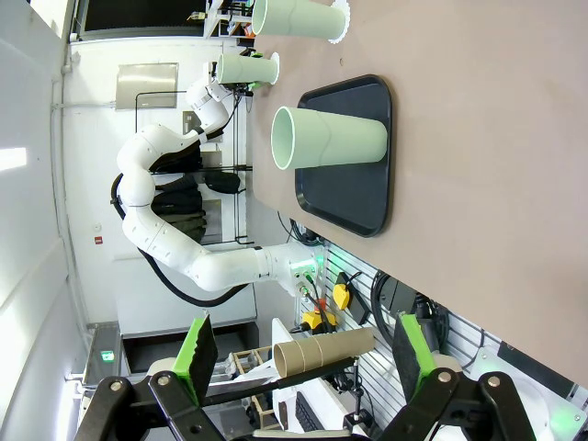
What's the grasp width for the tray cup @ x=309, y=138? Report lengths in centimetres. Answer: 7.2 cm
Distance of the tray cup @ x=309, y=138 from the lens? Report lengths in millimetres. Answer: 412 mm
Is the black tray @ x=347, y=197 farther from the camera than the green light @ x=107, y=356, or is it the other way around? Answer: The green light
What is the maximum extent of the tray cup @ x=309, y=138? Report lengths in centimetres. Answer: 17.3 cm
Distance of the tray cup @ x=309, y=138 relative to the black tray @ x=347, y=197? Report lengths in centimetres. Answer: 20.7 cm
